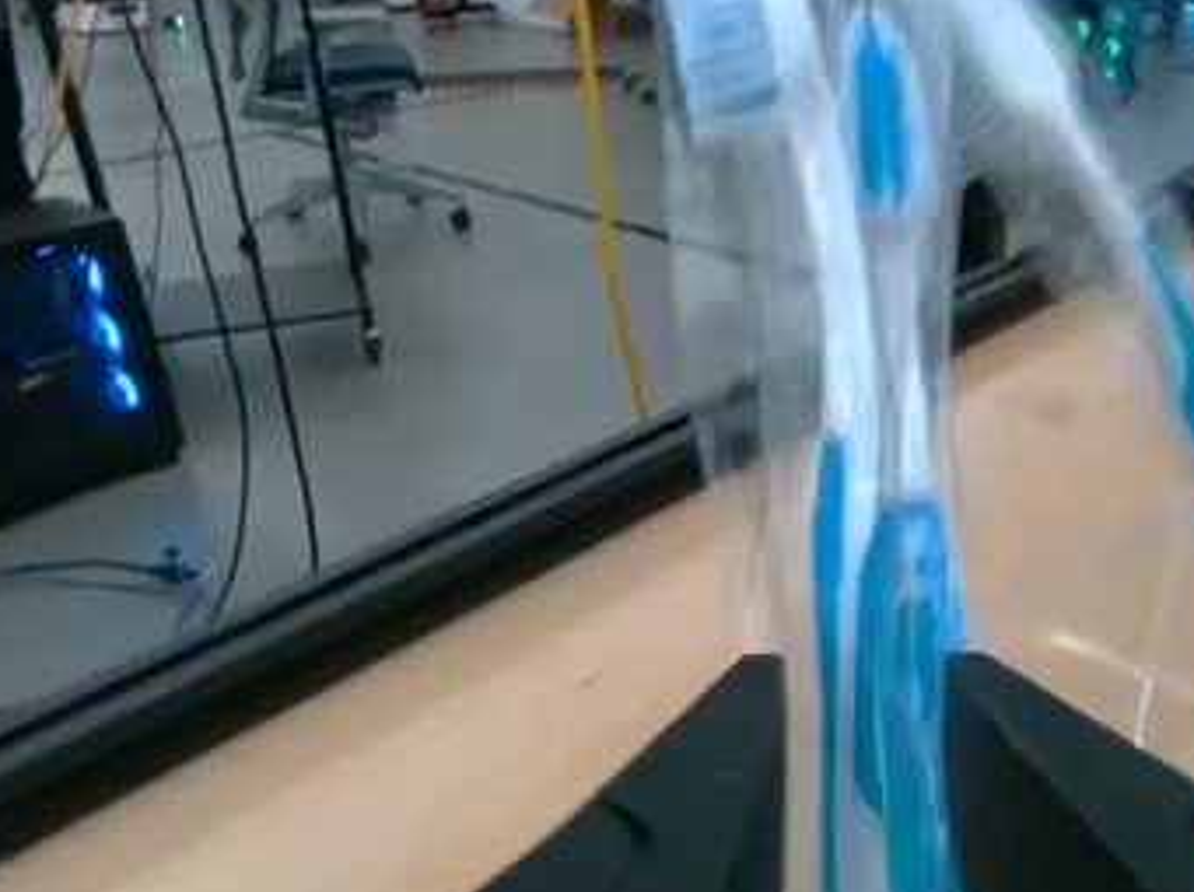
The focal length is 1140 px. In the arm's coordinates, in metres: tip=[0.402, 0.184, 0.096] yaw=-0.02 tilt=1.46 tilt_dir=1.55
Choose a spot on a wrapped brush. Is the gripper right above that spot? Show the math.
Wrapped brush: at (856, 519)
Spot straight below the gripper: (849, 865)
Offset right in the image ~ 0.001 m
Offset up in the image ~ 0.019 m
Image right, in the arm's axes = (cos(yaw), sin(yaw)) = (cos(-0.02), sin(-0.02)) = (1.000, -0.020)
Image up, in the arm's axes = (-sin(yaw), cos(yaw)) = (0.020, 1.000)
Move = offset right * image right + offset up * image up = 0.001 * (1.000, -0.020) + 0.019 * (0.020, 1.000) = (0.001, 0.019) m
New position = tip + move = (0.402, 0.184) + (0.001, 0.019) = (0.403, 0.203) m
Length of the move = sqrt(0.001**2 + 0.019**2) = 0.019 m
Lined up (within 0.02 m)? 0.019 < 0.02, so yes
